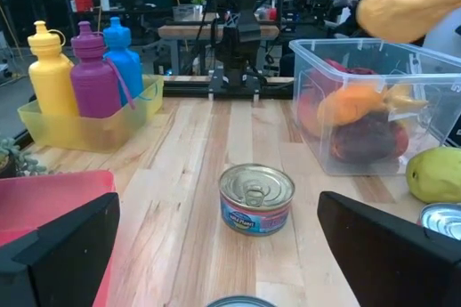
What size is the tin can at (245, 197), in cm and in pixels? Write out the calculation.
Physical size ≈ 7.8 cm
Edge pixels: (220, 191), (289, 208)
Size in pixels = √((289 - 220)² + (208 - 191)²) = 71 px
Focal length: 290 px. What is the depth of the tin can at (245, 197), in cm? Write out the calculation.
Distance from the camera = focal length × physical size / size in pixels = 290 × 7.8 / 71 = 31.9 cm
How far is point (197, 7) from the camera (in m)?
2.292
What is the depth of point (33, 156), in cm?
49.4
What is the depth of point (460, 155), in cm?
32.6
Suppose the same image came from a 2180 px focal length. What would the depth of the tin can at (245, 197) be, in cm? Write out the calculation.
Distance from the camera = focal length × physical size / size in pixels = 2180 × 7.8 / 71 = 239.5 cm
